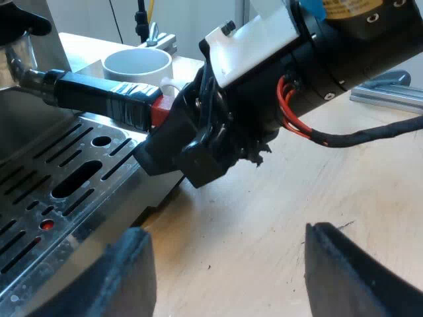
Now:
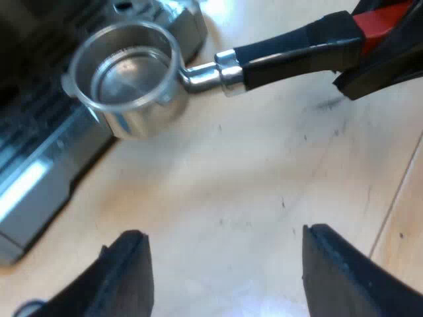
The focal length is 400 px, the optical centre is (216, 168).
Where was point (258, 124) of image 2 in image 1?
[254, 261]
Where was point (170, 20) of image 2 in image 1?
hidden
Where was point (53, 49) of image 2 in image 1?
[18, 188]
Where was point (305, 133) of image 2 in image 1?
hidden
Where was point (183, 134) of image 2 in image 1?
[167, 278]
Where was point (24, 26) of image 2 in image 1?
out of view
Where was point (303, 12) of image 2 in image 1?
[282, 148]
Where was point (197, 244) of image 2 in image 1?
out of view
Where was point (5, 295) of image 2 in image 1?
out of view
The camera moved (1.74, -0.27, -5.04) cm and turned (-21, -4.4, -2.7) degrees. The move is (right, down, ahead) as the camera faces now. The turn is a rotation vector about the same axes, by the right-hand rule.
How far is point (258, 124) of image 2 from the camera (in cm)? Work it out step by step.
In image 1: (254, 261)
Lens distortion: small
Without the rotation = (254, 261) rotated by (21, 4.4, 2.7) degrees = (284, 115)
Shift in x = 284 − 258 = 26 px
Pixels from centre = 284 − 216 = 68 px
Depth = (focal length × move right − pixels from centre × move ahead) / shift = (400 × 1.74 − 68 × (-5.04)) / 26 = (696 − (-342.72)) / 26 = 1038.72 / 26 = 40.0 cm
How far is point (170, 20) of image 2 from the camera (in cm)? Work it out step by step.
In image 1: hidden, so can't triangulate
Depth by eye ≈ 40.7 cm
